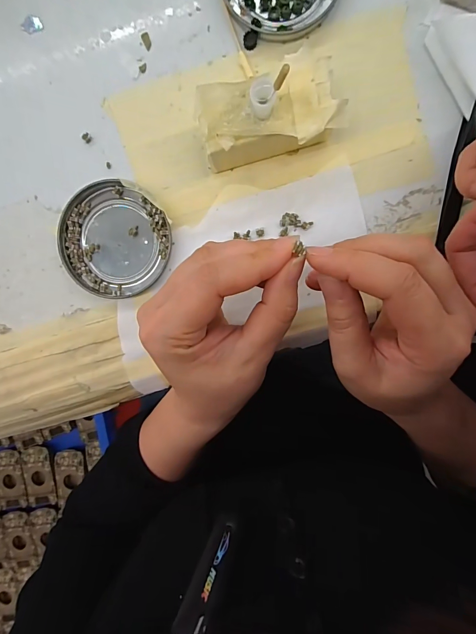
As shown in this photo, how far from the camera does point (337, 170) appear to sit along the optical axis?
0.233 m

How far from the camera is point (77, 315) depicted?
0.842 ft

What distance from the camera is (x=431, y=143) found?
0.745 feet

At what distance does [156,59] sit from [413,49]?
17.0 cm

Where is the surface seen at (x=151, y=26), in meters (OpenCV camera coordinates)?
(-0.058, -0.197, 0.241)

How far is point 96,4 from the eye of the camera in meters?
0.245

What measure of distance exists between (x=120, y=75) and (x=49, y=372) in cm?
21.6

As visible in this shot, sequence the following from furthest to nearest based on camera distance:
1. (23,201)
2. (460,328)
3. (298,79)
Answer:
(23,201)
(298,79)
(460,328)

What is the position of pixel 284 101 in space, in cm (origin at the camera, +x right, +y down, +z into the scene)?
(2.7, -12.6, 20.5)

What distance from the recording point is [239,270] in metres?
0.155

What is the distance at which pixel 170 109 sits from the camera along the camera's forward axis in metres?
0.241

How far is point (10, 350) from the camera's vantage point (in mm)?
258

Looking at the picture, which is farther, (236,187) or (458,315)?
(236,187)

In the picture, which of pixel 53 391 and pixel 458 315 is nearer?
pixel 458 315

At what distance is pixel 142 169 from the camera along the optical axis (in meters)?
0.245

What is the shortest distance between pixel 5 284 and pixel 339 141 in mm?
262

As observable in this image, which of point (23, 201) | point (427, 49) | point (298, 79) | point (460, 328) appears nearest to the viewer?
point (460, 328)

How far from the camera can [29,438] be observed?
1.855ft

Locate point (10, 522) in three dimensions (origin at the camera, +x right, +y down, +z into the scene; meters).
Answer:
(-0.391, 0.355, 0.576)

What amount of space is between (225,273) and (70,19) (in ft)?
0.776

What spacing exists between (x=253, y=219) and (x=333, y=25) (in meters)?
0.132

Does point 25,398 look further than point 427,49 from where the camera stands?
Yes

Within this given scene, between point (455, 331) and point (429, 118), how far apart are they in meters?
0.158
